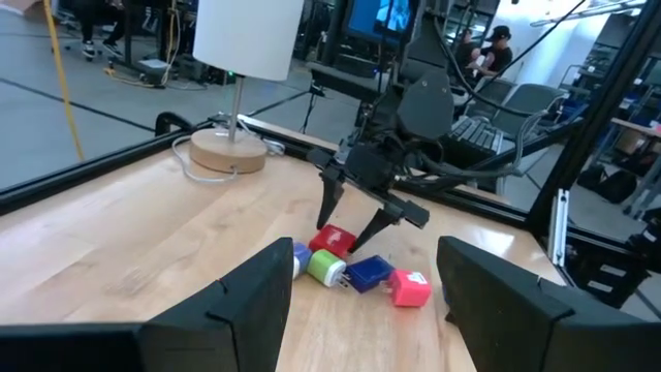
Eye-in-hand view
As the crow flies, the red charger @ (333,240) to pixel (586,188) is 5.3m.
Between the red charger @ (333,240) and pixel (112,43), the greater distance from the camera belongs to pixel (112,43).
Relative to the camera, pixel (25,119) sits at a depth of 2.4m.
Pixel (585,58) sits 4.3m from the camera.
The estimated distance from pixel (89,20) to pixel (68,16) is 0.4m.
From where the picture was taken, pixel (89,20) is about 4.1m away.
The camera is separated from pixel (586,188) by 4.5m.
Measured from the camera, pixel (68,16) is 4.2m away.
